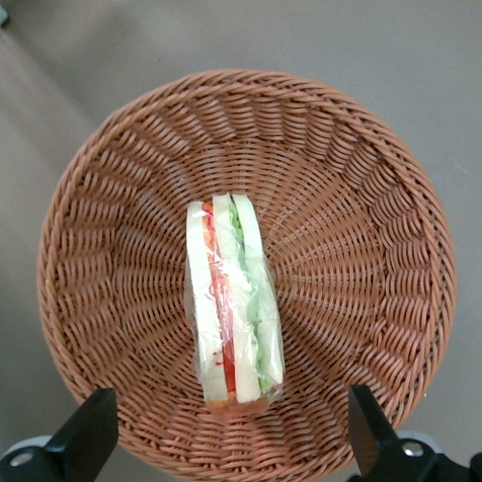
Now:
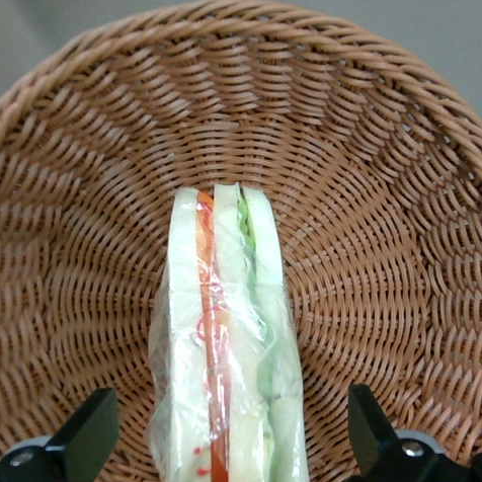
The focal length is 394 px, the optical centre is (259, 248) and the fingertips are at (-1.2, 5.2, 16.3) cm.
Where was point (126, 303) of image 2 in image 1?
[167, 286]
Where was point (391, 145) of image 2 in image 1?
[333, 147]
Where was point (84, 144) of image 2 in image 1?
[123, 183]
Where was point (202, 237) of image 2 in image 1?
[207, 233]
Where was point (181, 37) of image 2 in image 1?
[174, 104]
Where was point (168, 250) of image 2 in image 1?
[187, 245]
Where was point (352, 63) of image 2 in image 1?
[290, 99]
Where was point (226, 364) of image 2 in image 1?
[228, 307]
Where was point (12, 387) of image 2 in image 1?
[104, 351]
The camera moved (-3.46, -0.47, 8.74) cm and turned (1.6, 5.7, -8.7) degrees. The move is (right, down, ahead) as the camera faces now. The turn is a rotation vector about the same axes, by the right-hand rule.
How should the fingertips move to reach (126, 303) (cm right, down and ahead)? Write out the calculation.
Match in image 1: (167, 286)
Lens distortion: small
Without the rotation = (167, 286) rotated by (-1.6, -5.7, 8.7) degrees = (119, 281)
Shift in y = 281 - 303 = -22 px
Pixels from centre = 281 - 248 = 33 px
Depth = (focal length × move down - pixels from centre × move ahead) / shift = (394 × (-0.47) - 33 × 8.74) / (-22) = (-185.18 - 288.42) / (-22) = -473.6 / (-22) = 21.5 cm
Right of the camera = (x - centre x) × depth / focal length = (126 - 259) × 21.5 / 394 = -7.3 cm
Down from the camera = (y - centre y) × depth / focal length = (303 - 248) × 21.5 / 394 = 3.0 cm
Offset = (right, down, depth) - fingertips = (-7.3, 3.0, 21.5) - (-1.2, 5.2, 16.3) = (-6.1, -2.2, 5.2) cm
Would closing now pinch that exact spot? no
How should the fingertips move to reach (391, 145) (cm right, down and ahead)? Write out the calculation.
Match in image 1: (333, 147)
Lens distortion: small
Without the rotation = (333, 147) rotated by (-1.6, -5.7, 8.7) degrees = (306, 169)
Shift in x = 306 - 391 = -85 px
Pixels from centre = 306 - 259 = 47 px
Depth = (focal length × move right - pixels from centre × move ahead) / shift = (394 × (-3.46) - 47 × 8.74) / (-85) = (-1363.24 - 410.78) / (-85) = -1774.02 / (-85) = 20.9 cm
Right of the camera = (x - centre x) × depth / focal length = (391 - 259) × 20.9 / 394 = 7.0 cm
Down from the camera = (y - centre y) × depth / focal length = (145 - 248) × 20.9 / 394 = -5.5 cm
Offset = (right, down, depth) - fingertips = (7.0, -5.5, 20.9) - (-1.2, 5.2, 16.3) = (8.2, -10.7, 4.6) cm
Would closing now pinch that exact spot? no
